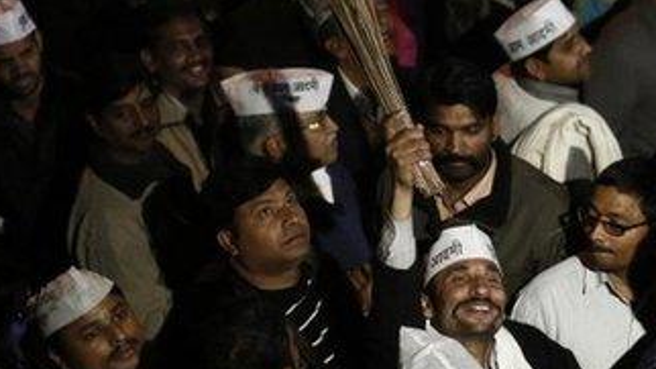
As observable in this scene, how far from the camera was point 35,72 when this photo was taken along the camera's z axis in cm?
622

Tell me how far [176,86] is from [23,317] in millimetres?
1674

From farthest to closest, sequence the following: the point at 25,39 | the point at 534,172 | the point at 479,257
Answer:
the point at 25,39 > the point at 534,172 > the point at 479,257

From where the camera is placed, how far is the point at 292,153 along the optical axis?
5.39 m

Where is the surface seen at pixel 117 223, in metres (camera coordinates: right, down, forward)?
(-0.62, 0.11, 5.23)

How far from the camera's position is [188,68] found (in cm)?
620

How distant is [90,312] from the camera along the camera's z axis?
4.47 meters

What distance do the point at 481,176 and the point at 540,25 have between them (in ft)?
2.87

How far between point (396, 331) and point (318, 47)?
7.41 ft

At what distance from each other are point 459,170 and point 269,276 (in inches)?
26.6

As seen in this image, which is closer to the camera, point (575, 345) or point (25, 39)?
point (575, 345)

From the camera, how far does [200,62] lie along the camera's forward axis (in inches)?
245

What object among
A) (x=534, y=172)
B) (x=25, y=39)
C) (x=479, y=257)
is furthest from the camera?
(x=25, y=39)

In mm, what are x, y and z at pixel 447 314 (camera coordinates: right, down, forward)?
(283, 310, 4179)

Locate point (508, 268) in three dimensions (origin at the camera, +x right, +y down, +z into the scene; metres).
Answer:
(0.52, 0.24, 5.02)

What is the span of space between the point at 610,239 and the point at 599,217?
70 millimetres

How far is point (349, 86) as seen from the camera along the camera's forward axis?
5918 mm

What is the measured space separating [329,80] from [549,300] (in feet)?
4.19

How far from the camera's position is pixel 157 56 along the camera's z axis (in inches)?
245

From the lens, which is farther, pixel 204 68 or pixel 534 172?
pixel 204 68

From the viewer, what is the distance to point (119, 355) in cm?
446

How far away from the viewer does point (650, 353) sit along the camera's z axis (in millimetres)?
3967

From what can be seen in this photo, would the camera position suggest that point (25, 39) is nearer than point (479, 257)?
No
